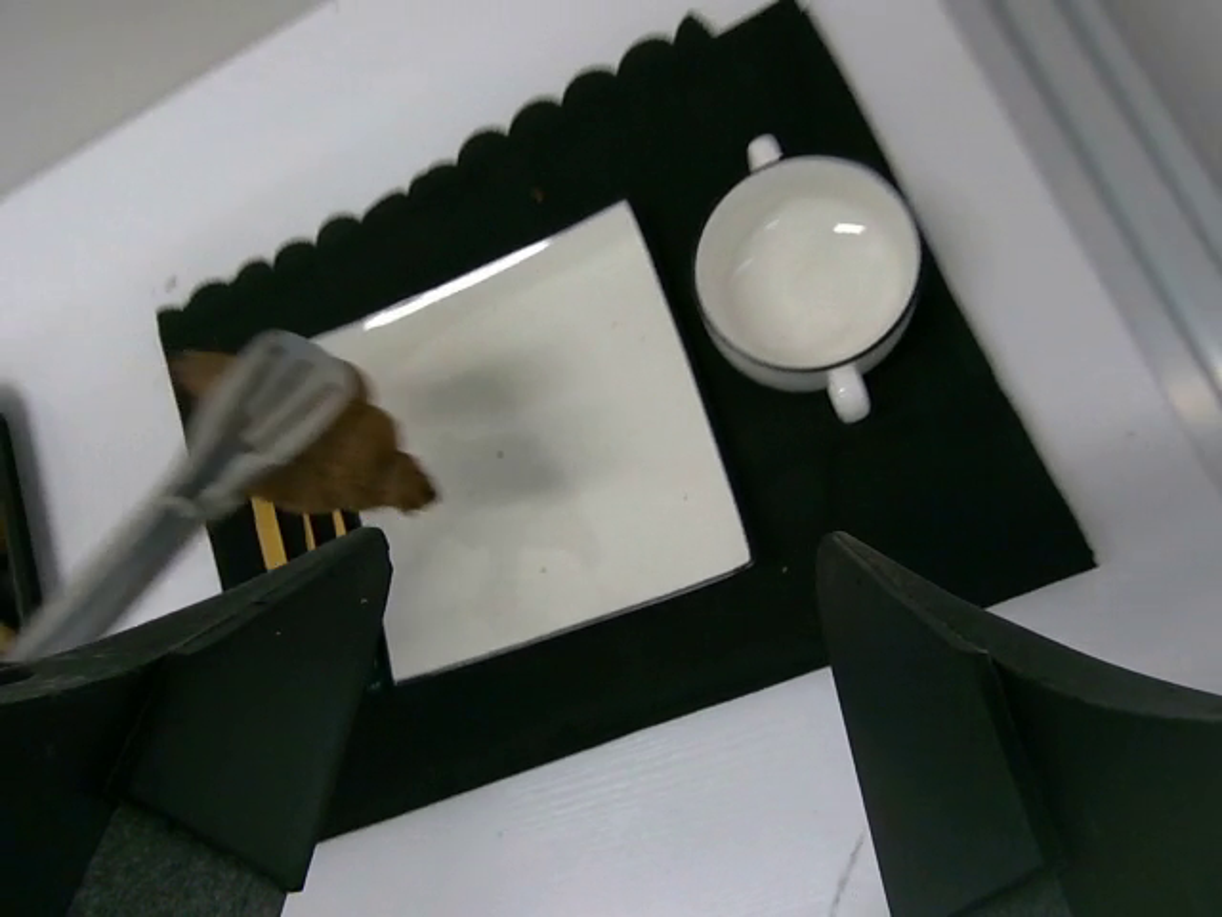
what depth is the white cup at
The white cup is at a depth of 382 mm.

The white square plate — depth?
Relative to the camera, the white square plate sits at a depth of 426 mm.

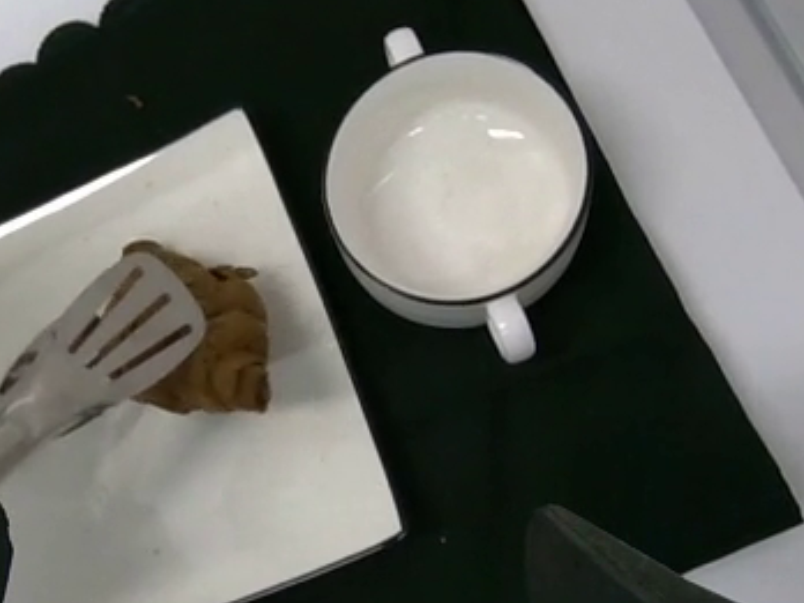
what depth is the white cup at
The white cup is at a depth of 392 mm.

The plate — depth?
Relative to the camera, the plate sits at a depth of 414 mm.

